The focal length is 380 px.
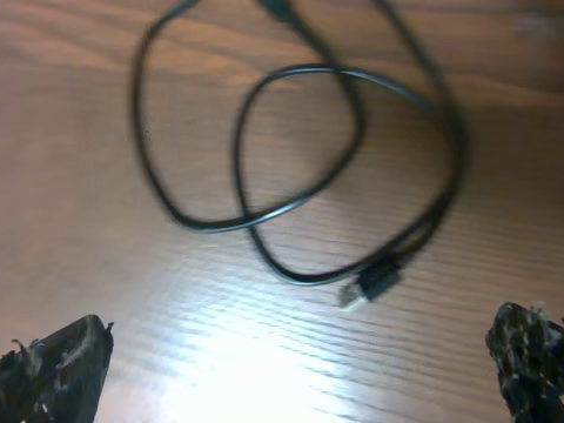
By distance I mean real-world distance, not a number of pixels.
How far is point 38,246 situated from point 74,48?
0.401 feet

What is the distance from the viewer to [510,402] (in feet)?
0.28

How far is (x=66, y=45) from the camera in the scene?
0.756 ft

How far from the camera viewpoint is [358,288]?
193 millimetres

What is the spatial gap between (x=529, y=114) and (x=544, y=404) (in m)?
0.15

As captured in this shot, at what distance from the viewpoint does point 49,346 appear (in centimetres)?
7.6

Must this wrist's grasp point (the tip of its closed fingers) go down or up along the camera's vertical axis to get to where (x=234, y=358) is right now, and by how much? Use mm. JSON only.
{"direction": "down", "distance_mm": 48}

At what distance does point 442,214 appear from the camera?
19.0cm

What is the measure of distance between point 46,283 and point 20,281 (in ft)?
0.06

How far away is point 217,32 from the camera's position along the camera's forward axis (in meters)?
0.21

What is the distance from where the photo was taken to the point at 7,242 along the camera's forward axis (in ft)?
0.79

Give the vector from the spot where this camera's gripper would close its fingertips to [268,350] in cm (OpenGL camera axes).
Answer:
(-0.9, -4.2, -11.4)

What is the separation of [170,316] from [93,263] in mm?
58

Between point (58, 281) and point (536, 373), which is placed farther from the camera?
point (58, 281)

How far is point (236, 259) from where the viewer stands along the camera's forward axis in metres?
0.21

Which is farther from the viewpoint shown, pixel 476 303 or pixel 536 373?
pixel 476 303

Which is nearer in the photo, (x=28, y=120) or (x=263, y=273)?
(x=263, y=273)

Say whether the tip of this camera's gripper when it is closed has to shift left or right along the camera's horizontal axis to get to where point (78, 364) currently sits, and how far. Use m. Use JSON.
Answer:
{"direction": "left", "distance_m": 0.046}

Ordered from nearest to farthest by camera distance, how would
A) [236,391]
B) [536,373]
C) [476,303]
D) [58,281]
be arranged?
[536,373], [476,303], [236,391], [58,281]

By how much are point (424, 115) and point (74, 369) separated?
179mm

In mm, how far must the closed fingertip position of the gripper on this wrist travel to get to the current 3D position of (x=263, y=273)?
114

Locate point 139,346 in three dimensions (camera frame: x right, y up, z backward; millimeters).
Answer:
(-83, -79, -224)

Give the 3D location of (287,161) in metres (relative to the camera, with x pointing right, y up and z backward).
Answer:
(0.003, 0.027, -0.205)

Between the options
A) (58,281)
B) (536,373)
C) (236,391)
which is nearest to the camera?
(536,373)

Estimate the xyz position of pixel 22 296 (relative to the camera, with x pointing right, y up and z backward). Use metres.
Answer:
(-0.161, -0.053, -0.239)

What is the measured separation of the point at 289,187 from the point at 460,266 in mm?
95

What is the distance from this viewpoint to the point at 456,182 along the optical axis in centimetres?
18.8
